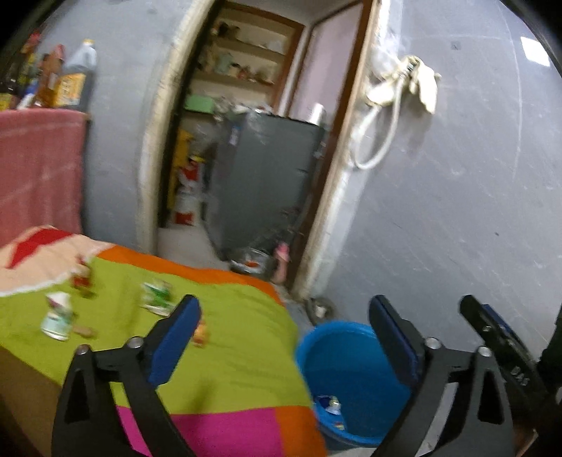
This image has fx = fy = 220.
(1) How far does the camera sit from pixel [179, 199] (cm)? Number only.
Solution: 144.9
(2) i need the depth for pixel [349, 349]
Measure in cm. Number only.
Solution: 40.8
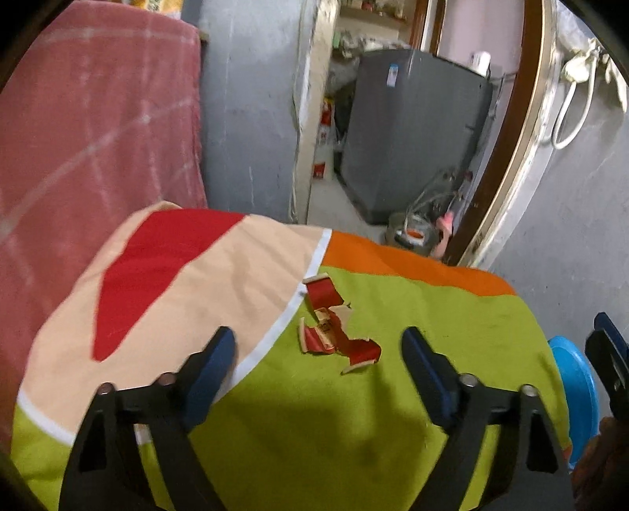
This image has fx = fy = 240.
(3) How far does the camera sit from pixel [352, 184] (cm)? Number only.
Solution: 123.2
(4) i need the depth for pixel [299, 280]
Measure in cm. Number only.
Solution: 17.7
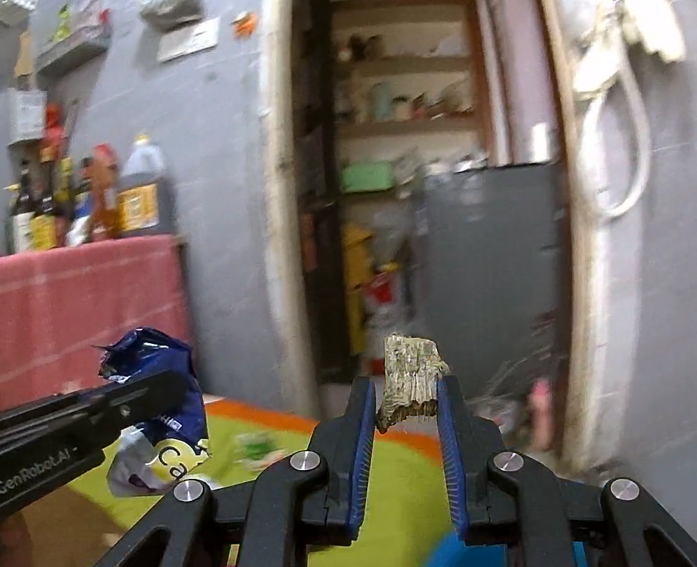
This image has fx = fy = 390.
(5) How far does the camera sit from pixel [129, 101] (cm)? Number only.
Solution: 82.2
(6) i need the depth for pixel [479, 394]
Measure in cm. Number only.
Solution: 117.0
